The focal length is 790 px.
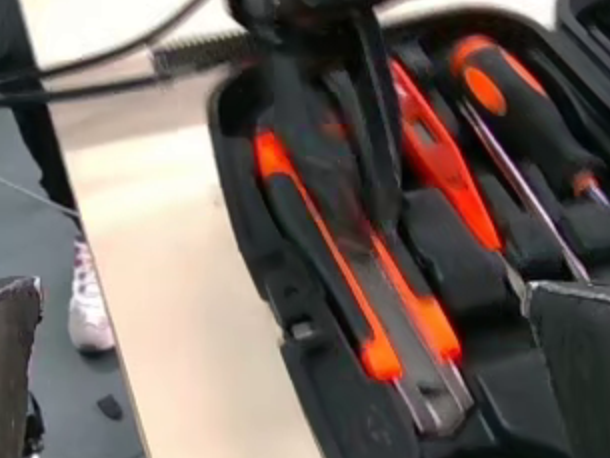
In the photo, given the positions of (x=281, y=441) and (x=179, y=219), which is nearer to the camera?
(x=281, y=441)

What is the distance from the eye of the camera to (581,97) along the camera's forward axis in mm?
301

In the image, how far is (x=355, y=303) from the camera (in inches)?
9.40

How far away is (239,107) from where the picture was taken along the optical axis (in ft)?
1.028

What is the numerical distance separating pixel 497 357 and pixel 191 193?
137mm

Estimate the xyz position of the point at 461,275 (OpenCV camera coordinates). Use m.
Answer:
(0.047, 0.014, 0.246)

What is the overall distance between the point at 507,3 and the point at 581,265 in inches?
7.37

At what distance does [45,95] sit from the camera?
0.345 meters

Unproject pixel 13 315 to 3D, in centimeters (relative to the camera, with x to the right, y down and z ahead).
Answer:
(-3.5, 1.0, 9.1)

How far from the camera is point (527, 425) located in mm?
211

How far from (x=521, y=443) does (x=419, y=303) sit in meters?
0.050

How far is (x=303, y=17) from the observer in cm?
23.9

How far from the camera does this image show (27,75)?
0.361 meters

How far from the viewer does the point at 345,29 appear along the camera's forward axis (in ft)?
0.823

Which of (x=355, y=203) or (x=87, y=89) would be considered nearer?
(x=355, y=203)

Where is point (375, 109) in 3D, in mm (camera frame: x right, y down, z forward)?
(21, -37, 252)

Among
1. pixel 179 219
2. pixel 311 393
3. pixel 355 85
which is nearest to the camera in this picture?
pixel 311 393

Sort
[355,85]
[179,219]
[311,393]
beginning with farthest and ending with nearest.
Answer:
[179,219], [355,85], [311,393]

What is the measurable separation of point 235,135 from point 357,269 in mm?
87

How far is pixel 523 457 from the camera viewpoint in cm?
20.9

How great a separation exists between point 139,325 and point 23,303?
6.84 inches

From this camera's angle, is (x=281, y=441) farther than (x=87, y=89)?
No

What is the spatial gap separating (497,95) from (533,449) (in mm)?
144
